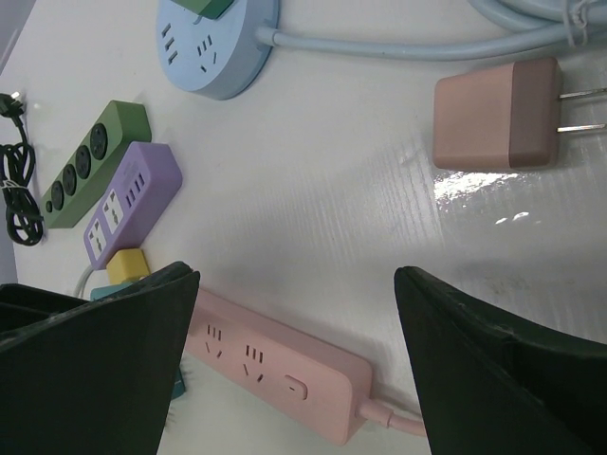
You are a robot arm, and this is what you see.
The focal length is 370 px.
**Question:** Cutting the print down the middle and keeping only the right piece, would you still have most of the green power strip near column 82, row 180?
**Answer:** No.

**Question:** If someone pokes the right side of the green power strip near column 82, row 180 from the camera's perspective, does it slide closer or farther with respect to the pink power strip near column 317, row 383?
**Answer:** Farther.

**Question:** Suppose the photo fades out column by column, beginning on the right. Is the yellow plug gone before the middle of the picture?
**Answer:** No.

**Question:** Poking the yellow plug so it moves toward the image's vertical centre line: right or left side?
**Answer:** Left.

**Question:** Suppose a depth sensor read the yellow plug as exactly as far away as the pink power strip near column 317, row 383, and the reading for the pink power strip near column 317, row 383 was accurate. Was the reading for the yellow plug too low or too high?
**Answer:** Too low.

